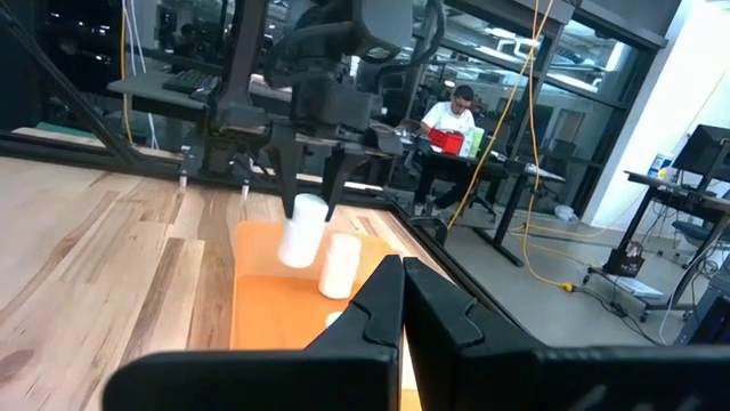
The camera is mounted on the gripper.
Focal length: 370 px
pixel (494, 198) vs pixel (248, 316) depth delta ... 350.5 cm.
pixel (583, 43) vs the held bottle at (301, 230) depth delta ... 366.5 cm.
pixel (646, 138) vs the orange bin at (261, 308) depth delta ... 379.8 cm.
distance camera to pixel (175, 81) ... 132.8 cm.
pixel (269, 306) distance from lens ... 40.2 cm.
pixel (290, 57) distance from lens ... 36.1 cm.
